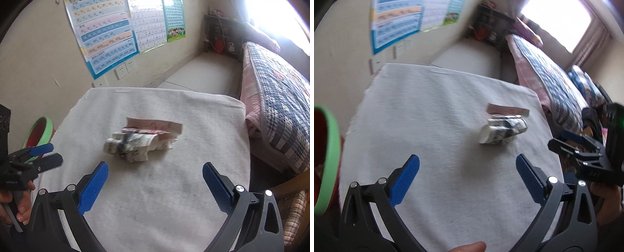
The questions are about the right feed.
So how far away from us is the wrapper @ (x=503, y=132) in this picture in millimetres? Roughly is fine. Leave out the unit. 195
I want to know how far the strip @ (x=508, y=110) is from the camera. Use millimetres. Roughly is fine. Leave out the unit. 241
does the camera sit more than 1000 mm from pixel (x=476, y=20) yes
Which sits in front relative to the camera, pixel (x=539, y=60) or pixel (x=388, y=166)? pixel (x=388, y=166)
Distance from the strip @ (x=508, y=110) to pixel (x=452, y=33) in millimetres? Roughly is fine. Leave out the unit. 1411
